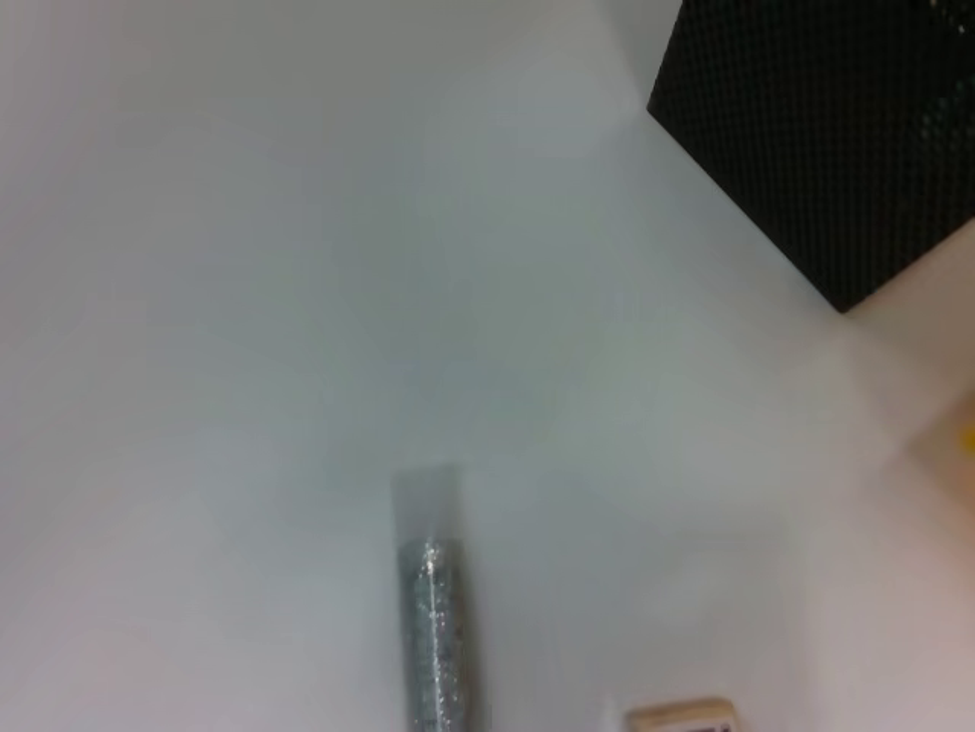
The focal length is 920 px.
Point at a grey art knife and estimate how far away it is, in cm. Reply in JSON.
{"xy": [434, 612], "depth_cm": 20.3}
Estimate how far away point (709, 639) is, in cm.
20.5
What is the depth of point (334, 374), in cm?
21.8
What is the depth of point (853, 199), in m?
0.186
